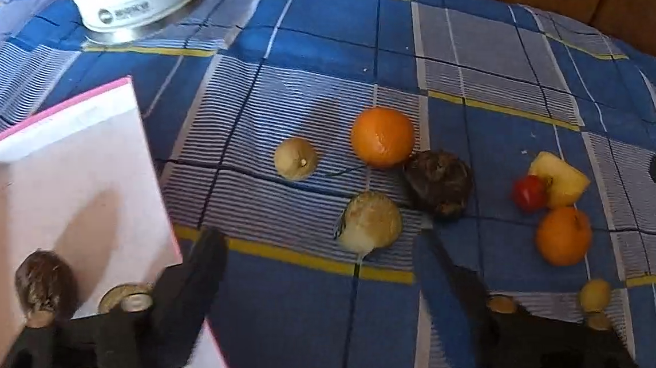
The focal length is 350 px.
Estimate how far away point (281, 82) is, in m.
0.275
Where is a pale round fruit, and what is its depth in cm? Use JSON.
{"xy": [370, 222], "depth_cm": 18.0}
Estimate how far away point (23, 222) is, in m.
0.180
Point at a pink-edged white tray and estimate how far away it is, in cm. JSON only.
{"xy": [52, 154], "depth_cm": 21.7}
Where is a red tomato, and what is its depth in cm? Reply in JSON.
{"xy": [528, 194], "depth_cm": 20.6}
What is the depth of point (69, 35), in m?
0.318
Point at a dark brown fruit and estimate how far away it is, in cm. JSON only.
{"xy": [44, 285], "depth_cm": 13.6}
